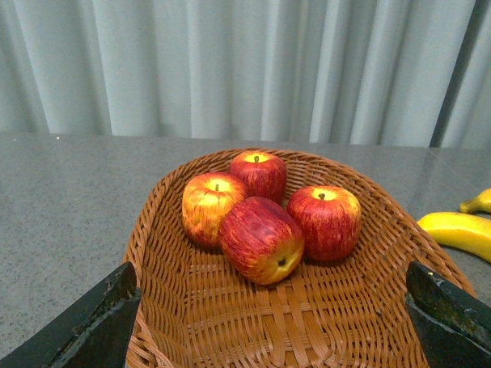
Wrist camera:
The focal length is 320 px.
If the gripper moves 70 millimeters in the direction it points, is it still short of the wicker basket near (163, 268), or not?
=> Yep
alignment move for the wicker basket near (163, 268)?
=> Left: 70 millimeters; down: 115 millimeters
